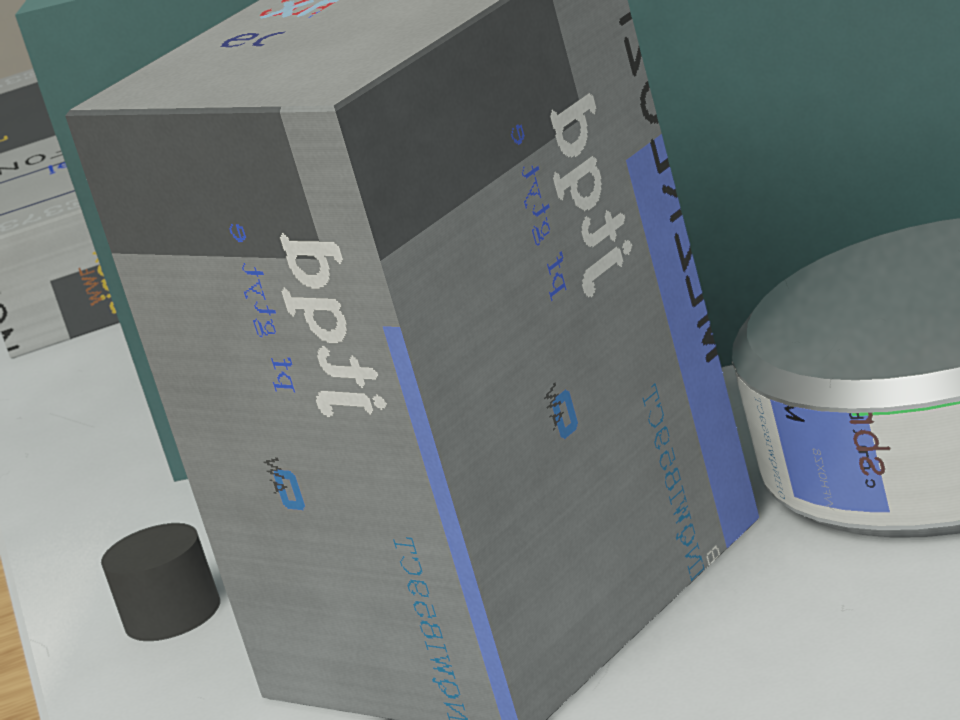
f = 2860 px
farther from lens, the cap at pixel (161, 581) or the surface at (532, 101) ... The cap at pixel (161, 581)
estimated depth of the surface at (292, 355) ... 518 mm
deeper of the surface at (496, 201) and the surface at (118, 348) ... The surface at (118, 348)
